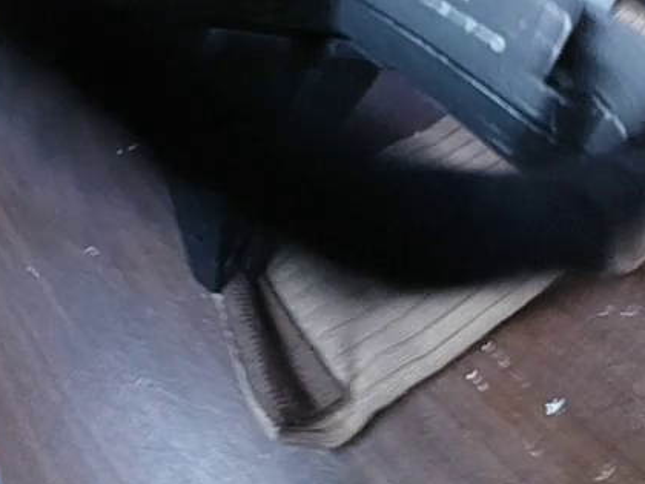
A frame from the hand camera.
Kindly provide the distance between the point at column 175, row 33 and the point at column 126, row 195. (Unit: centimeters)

11.8 centimeters

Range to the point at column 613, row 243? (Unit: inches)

5.6 inches

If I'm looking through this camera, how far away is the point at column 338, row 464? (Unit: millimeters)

130 millimeters

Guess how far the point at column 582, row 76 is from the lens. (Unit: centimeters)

5.4 centimeters

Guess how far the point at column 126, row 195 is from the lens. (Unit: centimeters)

20.3 centimeters

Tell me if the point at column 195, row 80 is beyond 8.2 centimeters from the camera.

yes

